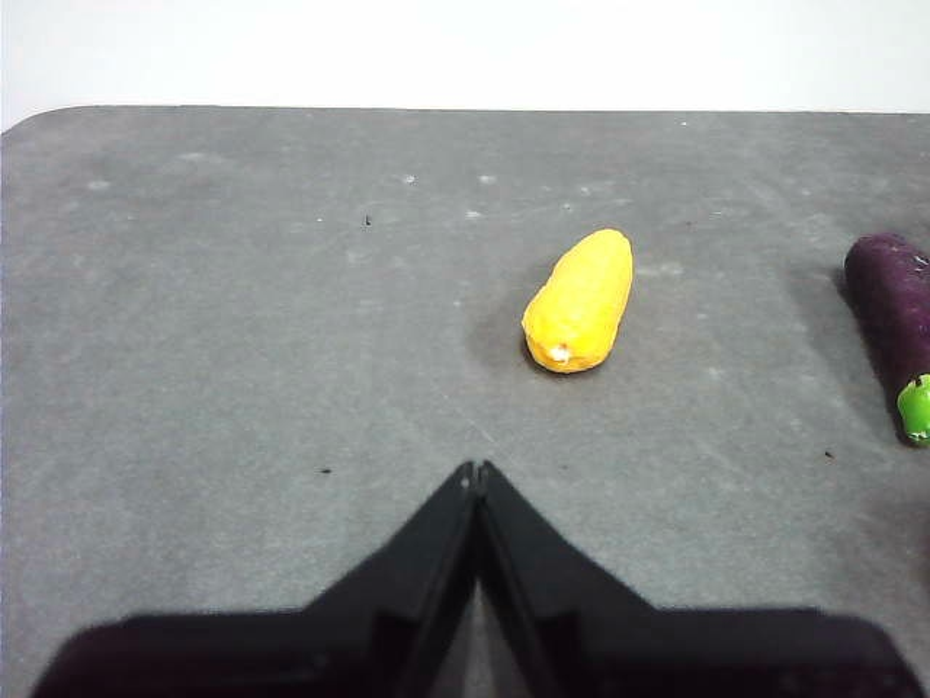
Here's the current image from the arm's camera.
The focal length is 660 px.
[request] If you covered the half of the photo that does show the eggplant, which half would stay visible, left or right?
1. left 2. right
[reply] 1. left
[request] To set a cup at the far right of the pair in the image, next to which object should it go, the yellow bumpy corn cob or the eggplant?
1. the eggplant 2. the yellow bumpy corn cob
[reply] 1. the eggplant
